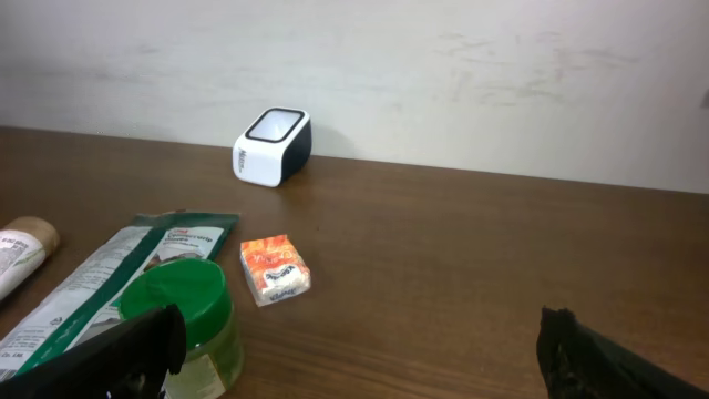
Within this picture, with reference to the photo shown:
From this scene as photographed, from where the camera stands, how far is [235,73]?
62.7cm

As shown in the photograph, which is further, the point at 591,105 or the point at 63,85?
the point at 63,85

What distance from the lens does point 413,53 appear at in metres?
0.55

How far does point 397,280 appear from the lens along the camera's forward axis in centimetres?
36.6

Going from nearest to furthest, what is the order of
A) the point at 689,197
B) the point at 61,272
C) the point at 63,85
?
the point at 61,272, the point at 689,197, the point at 63,85

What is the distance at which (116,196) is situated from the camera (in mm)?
522

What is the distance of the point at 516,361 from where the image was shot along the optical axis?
0.28 meters

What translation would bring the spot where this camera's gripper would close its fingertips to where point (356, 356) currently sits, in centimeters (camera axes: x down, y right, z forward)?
(9.2, 0.4, 19.2)

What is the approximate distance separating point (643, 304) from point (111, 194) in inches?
26.24

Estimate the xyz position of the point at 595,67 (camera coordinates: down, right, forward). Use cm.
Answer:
(-18.3, 34.0, 49.6)

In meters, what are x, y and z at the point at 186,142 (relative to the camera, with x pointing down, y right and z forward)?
(-0.112, -0.331, 0.719)

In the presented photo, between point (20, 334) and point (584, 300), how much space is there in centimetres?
49.1

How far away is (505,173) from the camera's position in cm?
59.6

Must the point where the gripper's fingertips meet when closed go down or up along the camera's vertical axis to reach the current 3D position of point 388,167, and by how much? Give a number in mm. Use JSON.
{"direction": "up", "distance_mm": 87}

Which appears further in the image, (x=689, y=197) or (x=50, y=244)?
(x=689, y=197)

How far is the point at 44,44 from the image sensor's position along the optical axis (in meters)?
0.69

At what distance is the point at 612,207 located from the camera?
1.641ft

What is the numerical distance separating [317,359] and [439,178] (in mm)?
371

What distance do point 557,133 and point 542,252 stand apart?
0.770 feet

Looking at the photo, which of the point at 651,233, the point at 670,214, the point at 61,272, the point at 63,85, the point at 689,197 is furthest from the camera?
the point at 63,85

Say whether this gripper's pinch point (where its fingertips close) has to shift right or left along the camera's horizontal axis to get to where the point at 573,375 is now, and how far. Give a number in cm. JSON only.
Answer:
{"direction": "right", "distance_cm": 5.0}

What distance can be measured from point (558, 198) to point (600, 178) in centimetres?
10.6

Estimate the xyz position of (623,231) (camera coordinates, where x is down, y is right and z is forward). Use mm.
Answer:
(41, 344, 450)

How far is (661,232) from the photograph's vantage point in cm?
44.8

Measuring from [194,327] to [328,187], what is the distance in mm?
351

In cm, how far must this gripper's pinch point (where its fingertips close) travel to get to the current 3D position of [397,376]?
20.7

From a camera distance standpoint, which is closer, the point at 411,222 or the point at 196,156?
the point at 411,222
